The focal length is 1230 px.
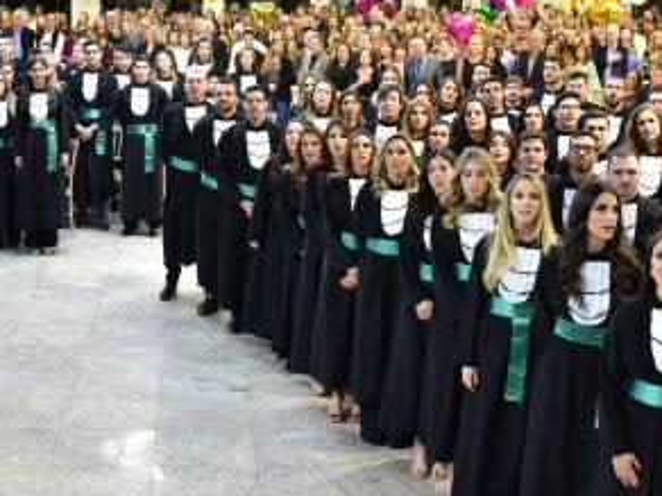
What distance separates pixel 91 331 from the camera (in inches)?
335

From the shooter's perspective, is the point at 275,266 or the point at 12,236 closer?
the point at 275,266

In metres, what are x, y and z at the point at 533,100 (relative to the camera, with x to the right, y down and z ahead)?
(1.94, -1.42, 11.88)

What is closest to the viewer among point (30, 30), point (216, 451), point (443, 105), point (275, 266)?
point (216, 451)

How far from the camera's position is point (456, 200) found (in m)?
5.93

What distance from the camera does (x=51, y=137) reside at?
415 inches

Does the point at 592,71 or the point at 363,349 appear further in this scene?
the point at 592,71

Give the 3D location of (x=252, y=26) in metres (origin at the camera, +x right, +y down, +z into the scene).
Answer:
(-1.15, -3.27, 17.89)

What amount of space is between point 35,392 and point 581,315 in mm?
3621

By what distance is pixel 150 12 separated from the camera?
18.6 meters

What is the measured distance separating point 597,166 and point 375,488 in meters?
2.83

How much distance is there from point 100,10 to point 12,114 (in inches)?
630

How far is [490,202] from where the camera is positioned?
19.4 ft

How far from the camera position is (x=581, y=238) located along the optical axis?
4941 millimetres

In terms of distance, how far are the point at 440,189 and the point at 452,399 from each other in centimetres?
102

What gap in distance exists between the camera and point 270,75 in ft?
44.1

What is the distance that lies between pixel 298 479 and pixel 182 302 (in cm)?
335

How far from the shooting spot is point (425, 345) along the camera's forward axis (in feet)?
20.8

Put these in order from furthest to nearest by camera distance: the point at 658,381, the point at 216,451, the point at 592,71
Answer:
the point at 592,71
the point at 216,451
the point at 658,381

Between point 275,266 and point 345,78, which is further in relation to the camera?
point 345,78

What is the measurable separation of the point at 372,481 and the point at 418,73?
8.08 metres

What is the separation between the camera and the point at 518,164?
764 centimetres

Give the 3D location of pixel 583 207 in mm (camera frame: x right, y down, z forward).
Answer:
(1002, -168, 4983)
